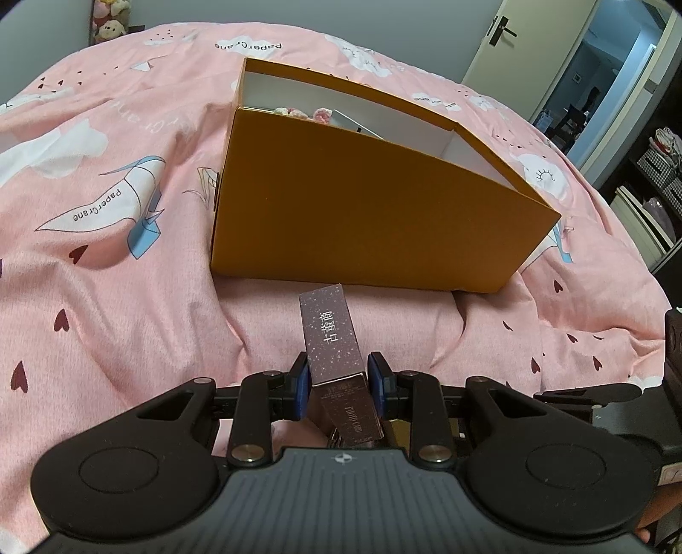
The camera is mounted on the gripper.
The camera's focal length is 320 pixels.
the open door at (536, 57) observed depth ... 161.5 centimeters
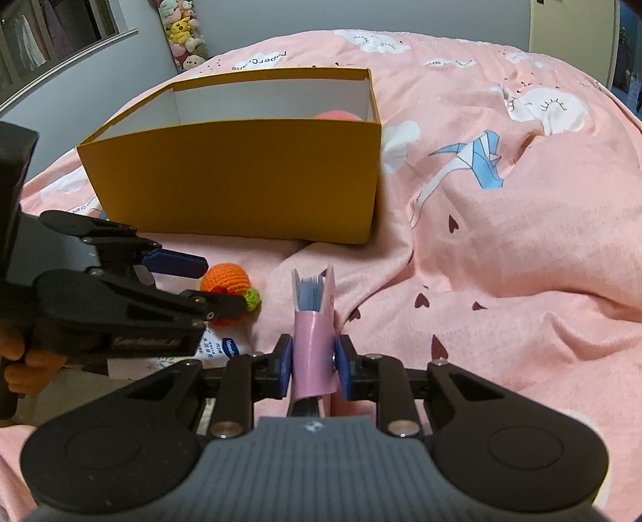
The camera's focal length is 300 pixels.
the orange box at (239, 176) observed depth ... 23.3 centimeters
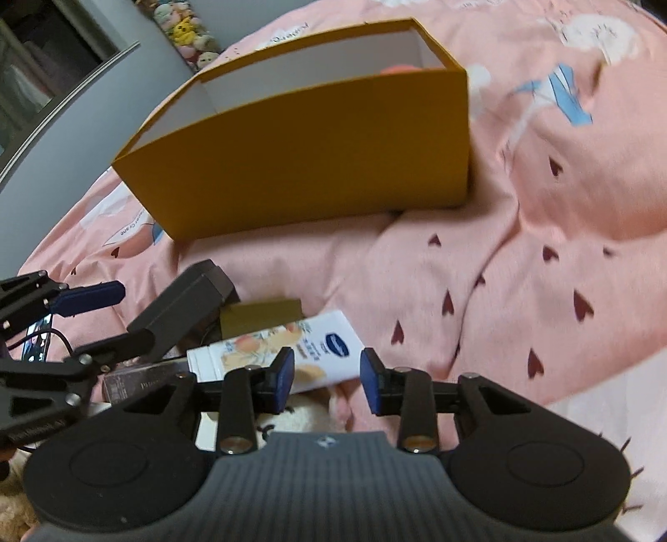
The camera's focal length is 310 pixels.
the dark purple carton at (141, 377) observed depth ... 17.1 centimeters
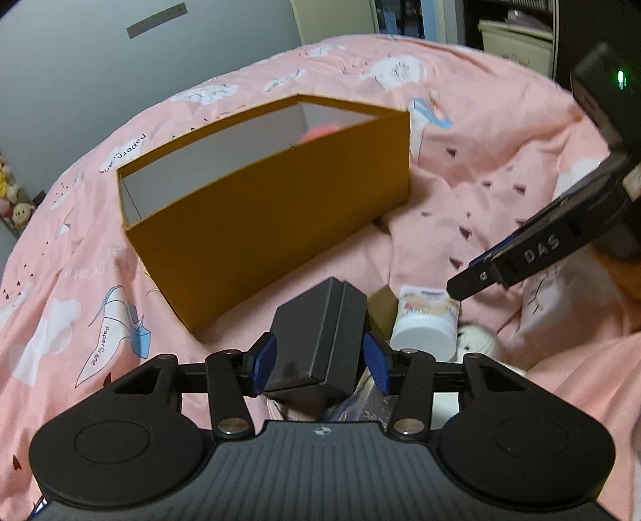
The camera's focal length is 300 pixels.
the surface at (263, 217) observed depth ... 24.3 centimeters
